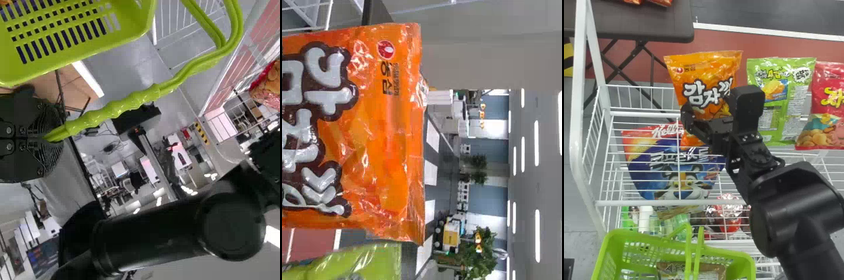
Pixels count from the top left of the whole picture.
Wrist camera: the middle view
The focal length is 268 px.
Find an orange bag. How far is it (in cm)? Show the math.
Pixel: (378, 143)
Edge pixels: (298, 34), (298, 227)
Size in pixels = 227 - 34 = 193 px
Actual size ≈ 13.9 cm
Depth = focal length × actual size / size in pixels = 268 × 13.9 / 193 = 19.3 cm
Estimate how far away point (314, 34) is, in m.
0.185
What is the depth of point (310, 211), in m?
0.186
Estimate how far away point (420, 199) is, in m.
0.212
